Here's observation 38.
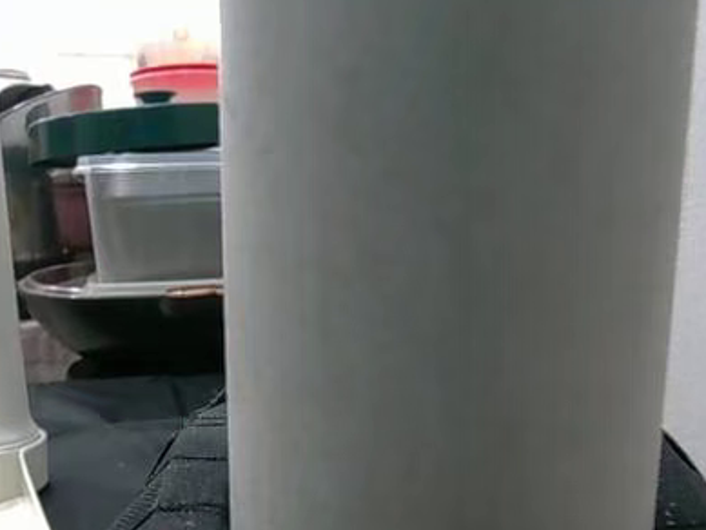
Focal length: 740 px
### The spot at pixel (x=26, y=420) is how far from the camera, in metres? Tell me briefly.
It's about 0.500 meters away.

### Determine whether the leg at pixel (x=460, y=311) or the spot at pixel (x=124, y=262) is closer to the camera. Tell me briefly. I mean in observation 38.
the leg at pixel (x=460, y=311)

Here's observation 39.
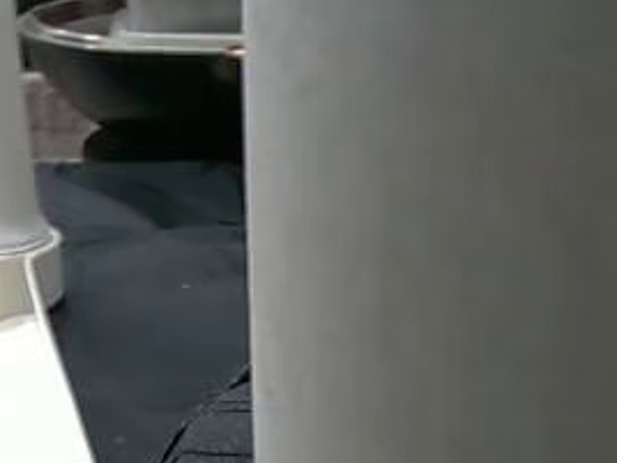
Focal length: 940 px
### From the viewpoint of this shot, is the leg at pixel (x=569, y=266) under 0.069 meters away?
Yep

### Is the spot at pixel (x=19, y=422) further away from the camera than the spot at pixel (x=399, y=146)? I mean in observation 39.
Yep

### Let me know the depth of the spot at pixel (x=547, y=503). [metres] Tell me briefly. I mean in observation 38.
The camera is 0.055 meters from the spot at pixel (x=547, y=503).

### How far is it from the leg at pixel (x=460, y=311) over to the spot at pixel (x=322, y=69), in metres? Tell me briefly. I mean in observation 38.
Around 0.022 meters, point to point.

